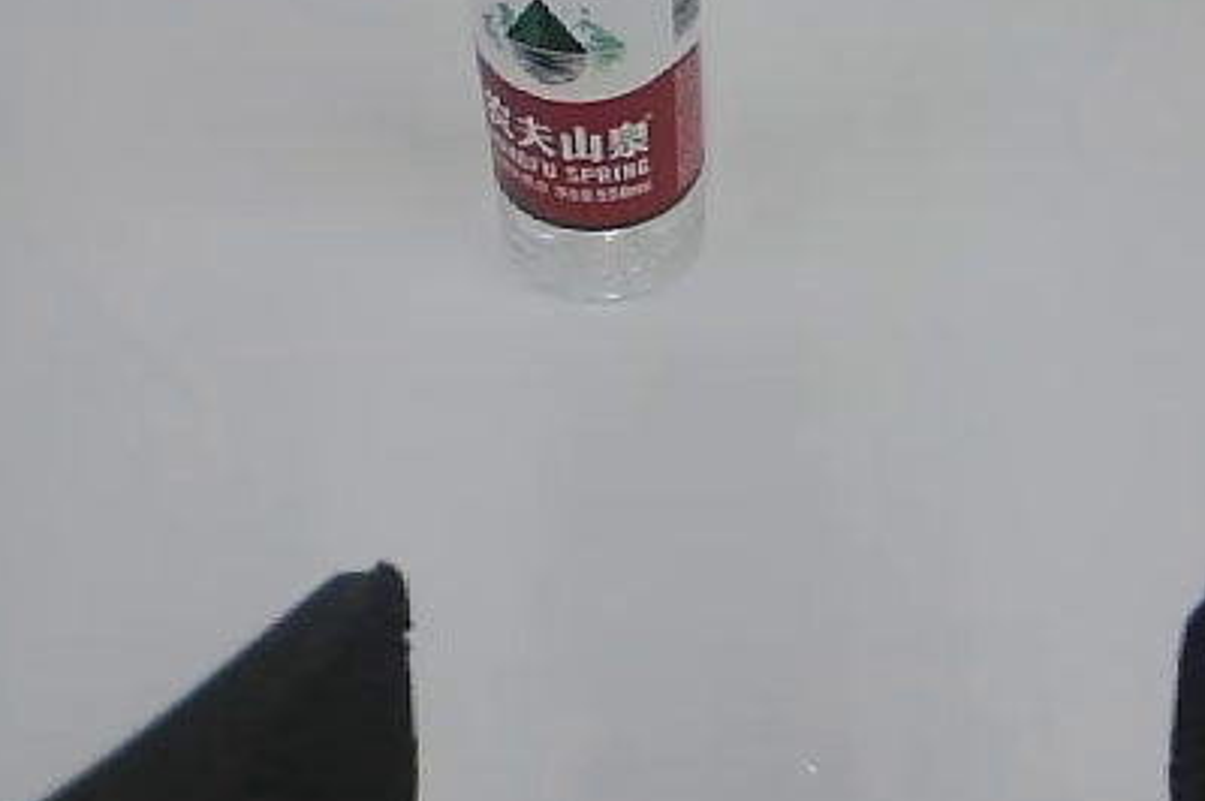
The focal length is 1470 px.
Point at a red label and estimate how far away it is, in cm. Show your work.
Location: (591, 167)
Edge pixels: (495, 148), (700, 137)
Span in the image = √((700 - 495)² + (148 - 137)²) = 205 px
Actual span ≈ 5.7 cm
Distance = focal length × actual span / span in the image = 1470 × 5.7 / 205 = 40.9 cm
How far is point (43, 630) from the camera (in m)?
0.365
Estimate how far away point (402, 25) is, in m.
0.517
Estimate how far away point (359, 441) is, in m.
0.405
